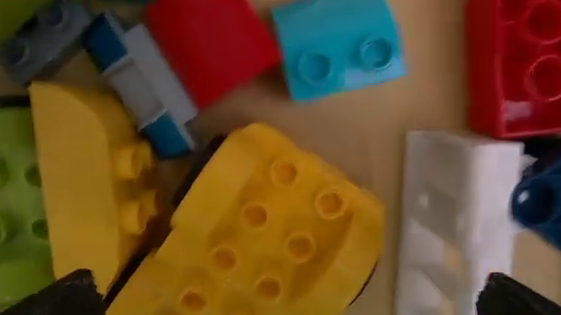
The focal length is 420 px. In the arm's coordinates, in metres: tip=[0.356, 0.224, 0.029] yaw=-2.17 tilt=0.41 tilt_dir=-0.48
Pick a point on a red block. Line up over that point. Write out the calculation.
Red block: at (545, 17)
Going straight down, the gripper lands at: (292, 256)
Error right in the image ~ 0.074 m
Error up in the image ~ 0.069 m
Image right, in the arm's axes = (cos(yaw), sin(yaw)) = (cos(-2.17), sin(-2.17)) = (-0.564, -0.826)
Image up, in the arm's axes = (-sin(yaw), cos(yaw)) = (0.826, -0.564)
Move = error right * image right + error up * image up = 0.074 * (-0.564, -0.826) + 0.069 * (0.826, -0.564) = (0.015, -0.100) m
Goal = tip + move = (0.356, 0.224) + (0.015, -0.100) = (0.371, 0.124) m
Distance to move = sqrt(0.015**2 + (-0.100)**2) = 0.101 m
Lined up already (within 0.02 m)? 0.101 >= 0.02, so no
